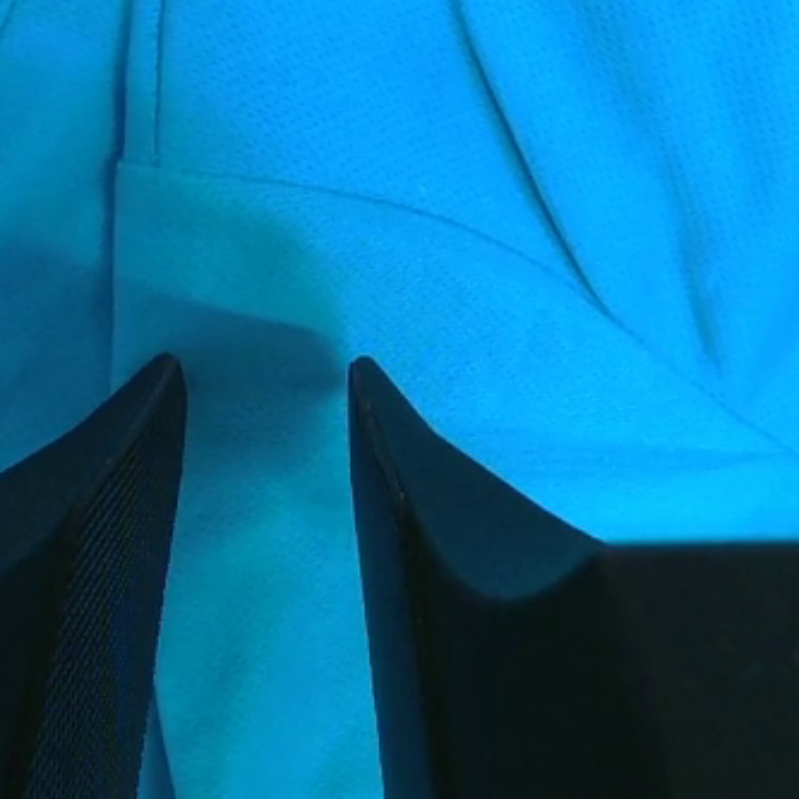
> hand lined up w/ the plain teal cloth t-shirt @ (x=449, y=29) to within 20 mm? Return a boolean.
False
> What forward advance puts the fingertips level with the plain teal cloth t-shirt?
43 mm.
